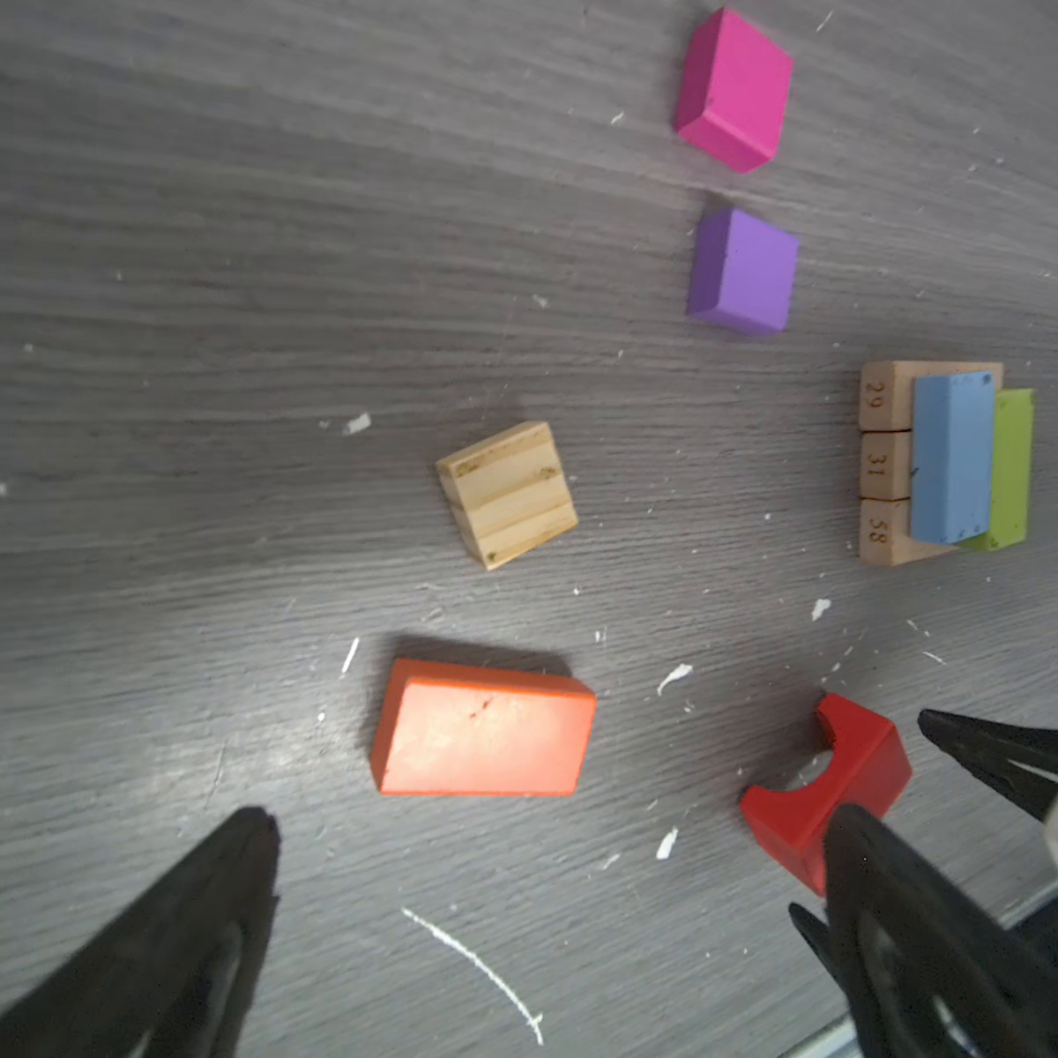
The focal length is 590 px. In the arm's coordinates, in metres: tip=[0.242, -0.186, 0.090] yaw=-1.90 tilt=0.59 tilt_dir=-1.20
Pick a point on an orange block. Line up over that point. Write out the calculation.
Orange block: pixel (480, 733)
Where the gripper would land: (419, 692)
Error right in the image ≈ 0.017 m
Error up in the image ≈ -0.014 m
Image right, in the arm's axes = (cos(yaw), sin(yaw)) = (cos(-1.90), sin(-1.90)) = (-0.323, -0.946)
Image up, in the arm's axes = (-sin(yaw), cos(yaw)) = (0.946, -0.323)
Move = error right × image right + error up × image up = 0.017 × (-0.323, -0.946) + (-0.014) × (0.946, -0.323) = (-0.019, -0.012) m
Goal = tip + move = (0.242, -0.186) + (-0.019, -0.012) = (0.223, -0.198) m
Distance to move = √((-0.019)² + (-0.012)²) = 0.022 m
Lined up before moving (within 0.02 m)? 0.022 ≥ 0.02, so no
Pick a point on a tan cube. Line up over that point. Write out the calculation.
Tan cube: pixel (507, 492)
Where the gripper would land: (419, 692)
Error right in the image ≈ 0.024 m
Error up in the image ≈ 0.047 m
Image right, in the arm's axes = (cos(yaw), sin(yaw)) = (cos(-1.90), sin(-1.90)) = (-0.323, -0.946)
Image up, in the arm's axes = (-sin(yaw), cos(yaw)) = (0.946, -0.323)
Move = error right × image right + error up × image up = 0.024 × (-0.323, -0.946) + 0.047 × (0.946, -0.323) = (0.037, -0.038) m
Goal = tip + move = (0.242, -0.186) + (0.037, -0.038) = (0.279, -0.224) m
Distance to move = √(0.037² + (-0.038)²) = 0.053 m
Lined up before moving (within 0.02 m)? 0.053 ≥ 0.02, so no
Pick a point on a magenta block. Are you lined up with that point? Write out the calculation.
Magenta block: pixel (734, 86)
Where the gripper would land: (419, 692)
Error right in the image ≈ 0.097 m
Error up in the image ≈ 0.158 m
Image right, in the arm's axes = (cos(yaw), sin(yaw)) = (cos(-1.90), sin(-1.90)) = (-0.323, -0.946)
Image up, in the arm's axes = (-sin(yaw), cos(yaw)) = (0.946, -0.323)
Move = error right × image right + error up × image up = 0.097 × (-0.323, -0.946) + 0.158 × (0.946, -0.323) = (0.118, -0.143) m
Goal = tip + move = (0.242, -0.186) + (0.118, -0.143) = (0.360, -0.329) m
Distance to move = √(0.118² + (-0.143)²) = 0.185 m
Lined up (within 0.02 m)? 0.185 ≥ 0.02, so no
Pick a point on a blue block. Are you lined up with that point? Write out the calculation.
Blue block: pixel (952, 459)
Where the gripper would land: (419, 692)
Error right in the image ≈ 0.199 m
Error up in the image ≈ 0.053 m
Image right, in the arm's axes = (cos(yaw), sin(yaw)) = (cos(-1.90), sin(-1.90)) = (-0.323, -0.946)
Image up, in the arm's axes = (-sin(yaw), cos(yaw)) = (0.946, -0.323)
Move = error right × image right + error up × image up = 0.199 × (-0.323, -0.946) + 0.053 × (0.946, -0.323) = (-0.014, -0.205) m
Goal = tip + move = (0.242, -0.186) + (-0.014, -0.205) = (0.228, -0.391) m
Distance to move = √((-0.014)² + (-0.205)²) = 0.205 m
Lined up (within 0.02 m)? 0.205 ≥ 0.02, so no
